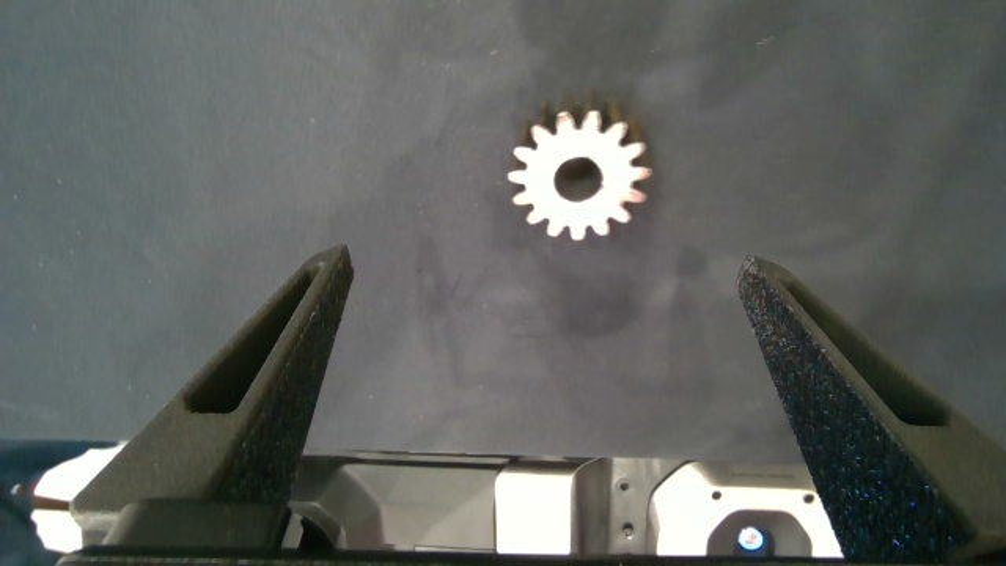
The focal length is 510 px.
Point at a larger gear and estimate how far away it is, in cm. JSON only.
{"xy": [582, 142], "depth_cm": 14.9}
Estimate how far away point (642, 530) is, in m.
0.38
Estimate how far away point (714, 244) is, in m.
0.19
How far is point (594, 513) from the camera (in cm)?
38.1
